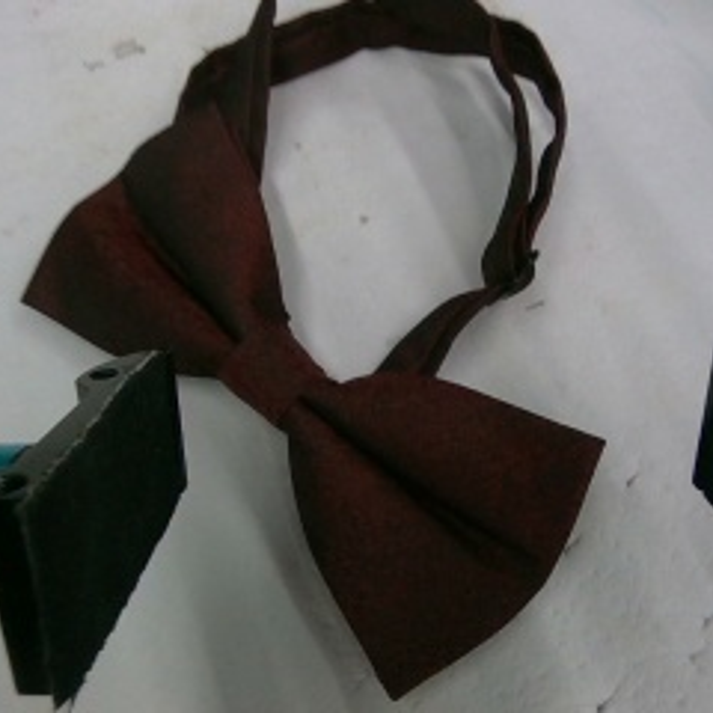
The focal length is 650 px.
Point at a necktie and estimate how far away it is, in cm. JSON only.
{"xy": [438, 476], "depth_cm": 11.6}
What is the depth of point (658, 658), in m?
0.119
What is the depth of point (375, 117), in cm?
16.6
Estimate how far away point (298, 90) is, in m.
0.169
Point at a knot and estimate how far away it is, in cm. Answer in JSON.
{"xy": [268, 369], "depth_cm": 12.1}
